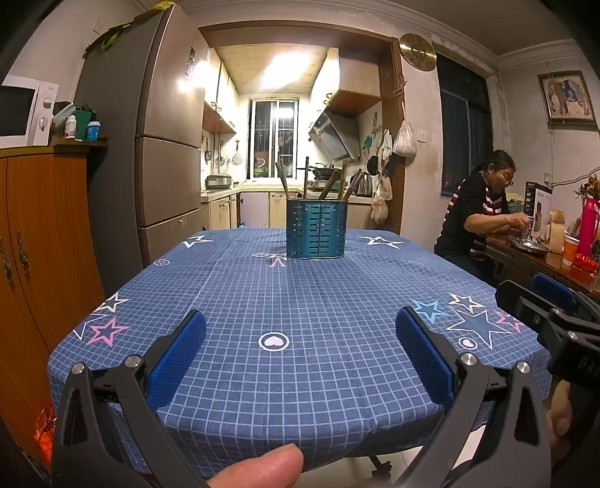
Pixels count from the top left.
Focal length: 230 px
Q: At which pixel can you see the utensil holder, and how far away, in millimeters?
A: 316,229, 534 mm
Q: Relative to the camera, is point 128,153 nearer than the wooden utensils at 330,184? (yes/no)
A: no
